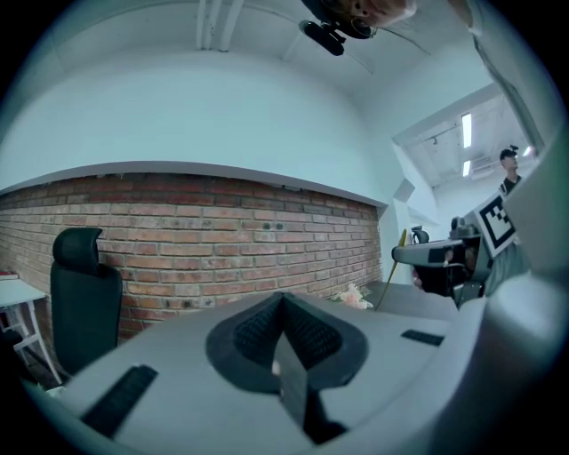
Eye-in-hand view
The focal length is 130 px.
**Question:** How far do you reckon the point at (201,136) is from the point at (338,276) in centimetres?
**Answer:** 107.4 cm

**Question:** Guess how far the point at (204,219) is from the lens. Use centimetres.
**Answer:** 54.7 cm

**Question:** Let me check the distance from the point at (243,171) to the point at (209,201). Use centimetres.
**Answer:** 21.0 cm

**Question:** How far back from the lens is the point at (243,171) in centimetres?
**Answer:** 54.4 cm

